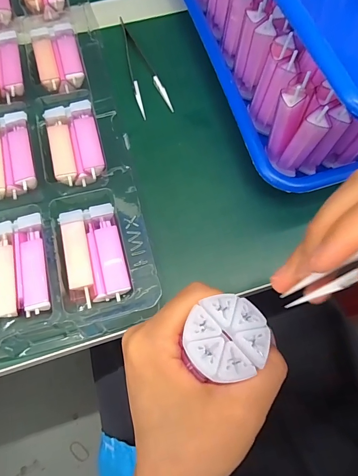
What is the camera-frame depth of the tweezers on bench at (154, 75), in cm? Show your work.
Edges: (120, 17), (173, 112)
Real size parallel to the image plane ≈ 10.3 cm
Apparent size = √((173 - 120)² + (112 - 17)²) = 109 px
Focal length ≈ 330 px
Depth = focal length × real size / apparent size = 330 × 10.3 / 109 = 31.2 cm
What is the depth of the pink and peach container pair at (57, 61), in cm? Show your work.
Edges: (54, 25), (69, 91)
Real size parallel to the image plane ≈ 6.2 cm
Apparent size = √((69 - 54)² + (91 - 25)²) = 68 px
Depth = focal length × real size / apparent size = 330 × 6.2 / 68 = 30.1 cm
